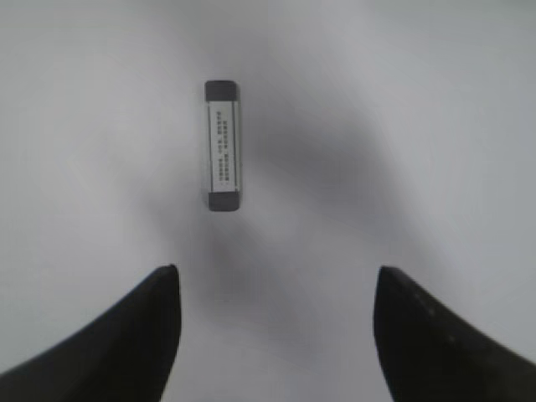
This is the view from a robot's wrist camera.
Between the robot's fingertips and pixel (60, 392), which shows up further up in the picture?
the robot's fingertips

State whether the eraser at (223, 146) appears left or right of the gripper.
left

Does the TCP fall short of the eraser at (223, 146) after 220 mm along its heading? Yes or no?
no

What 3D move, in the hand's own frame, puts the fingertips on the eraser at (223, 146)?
left by 25 mm; up by 22 mm; forward by 93 mm

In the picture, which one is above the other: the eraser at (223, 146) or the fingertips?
the eraser at (223, 146)

